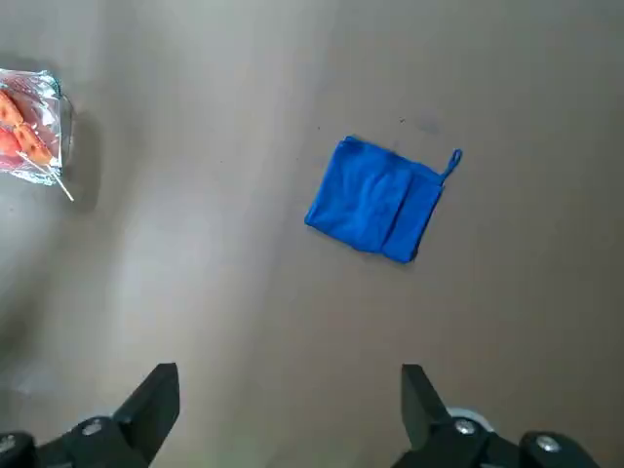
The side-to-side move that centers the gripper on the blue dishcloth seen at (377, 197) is 0.10 meters right.
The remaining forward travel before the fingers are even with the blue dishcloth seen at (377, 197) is 0.42 meters.
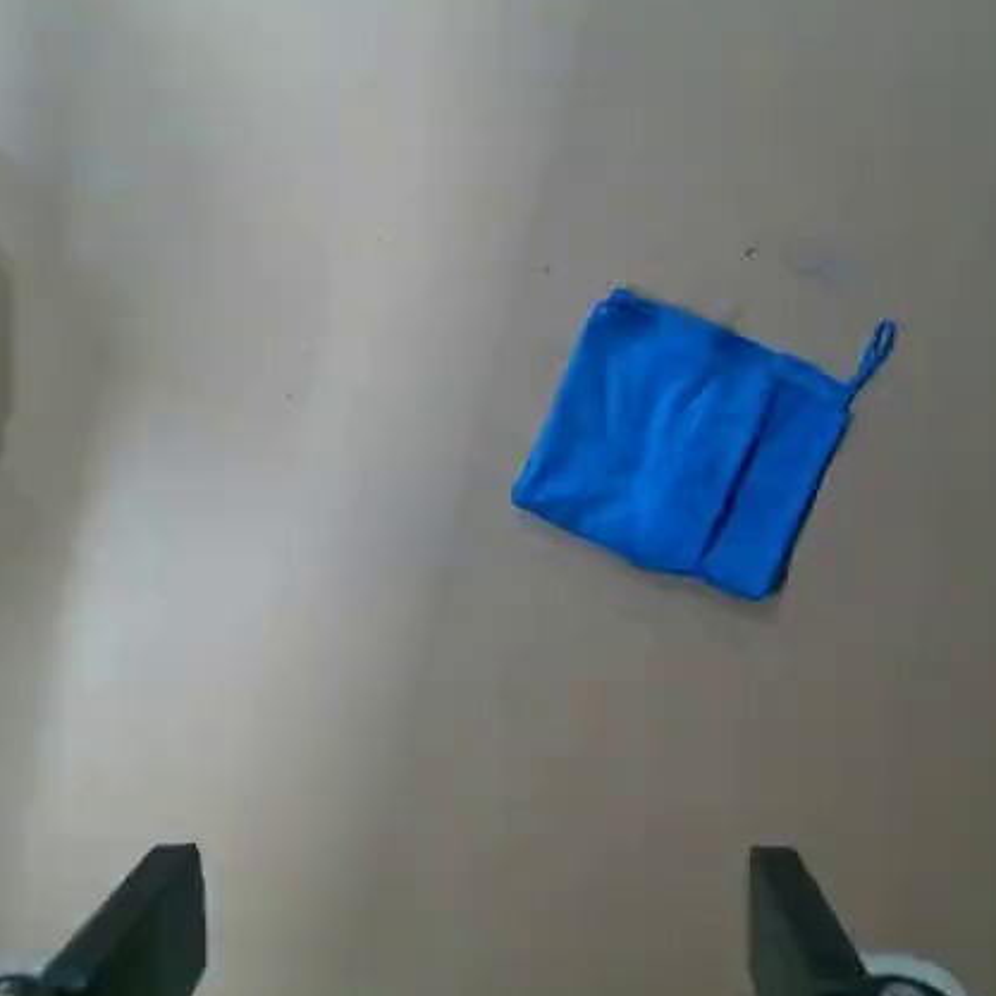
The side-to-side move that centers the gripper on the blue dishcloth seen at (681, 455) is 0.10 meters right.
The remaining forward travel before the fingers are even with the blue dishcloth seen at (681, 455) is 0.42 meters.
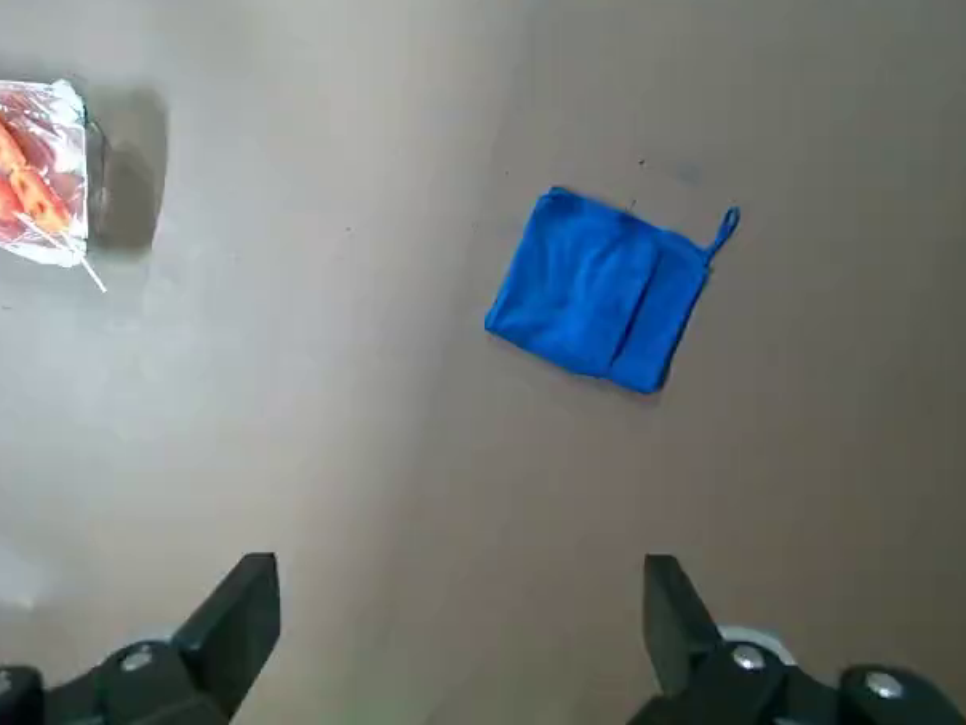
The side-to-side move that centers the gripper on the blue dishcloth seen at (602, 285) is 0.10 meters right.
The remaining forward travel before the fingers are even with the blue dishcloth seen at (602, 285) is 0.42 meters.
